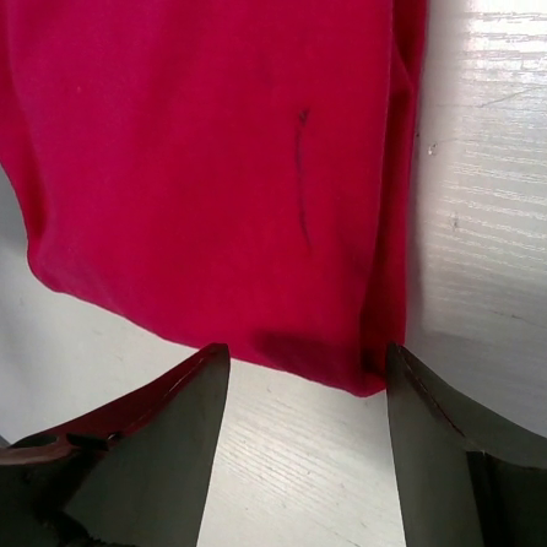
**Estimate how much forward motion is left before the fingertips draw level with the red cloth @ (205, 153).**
50 millimeters

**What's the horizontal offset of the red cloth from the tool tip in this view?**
32 millimeters to the left

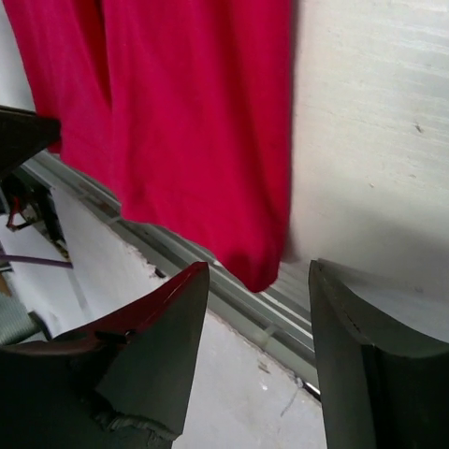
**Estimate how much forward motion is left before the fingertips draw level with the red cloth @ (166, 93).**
55 millimeters

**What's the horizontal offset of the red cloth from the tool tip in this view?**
38 millimeters to the left

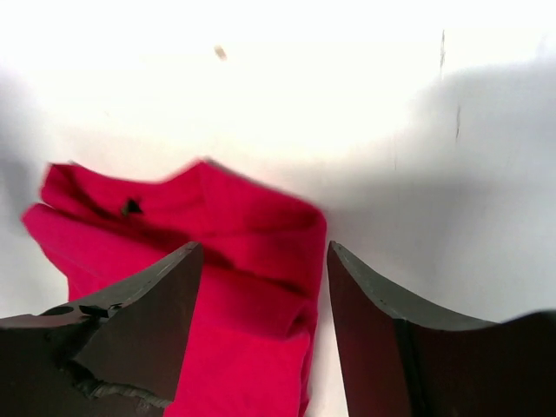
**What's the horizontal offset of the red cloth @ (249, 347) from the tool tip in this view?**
12 millimeters to the left

